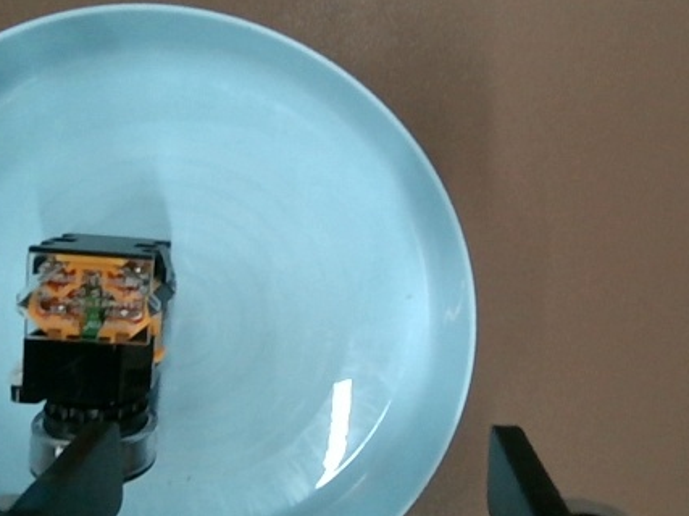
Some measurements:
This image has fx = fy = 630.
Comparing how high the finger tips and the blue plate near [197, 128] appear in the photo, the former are lower.
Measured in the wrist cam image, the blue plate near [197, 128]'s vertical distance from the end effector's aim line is 0.088m up.
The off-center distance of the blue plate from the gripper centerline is 0.033m to the left.
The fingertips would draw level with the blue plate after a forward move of 0.030m.
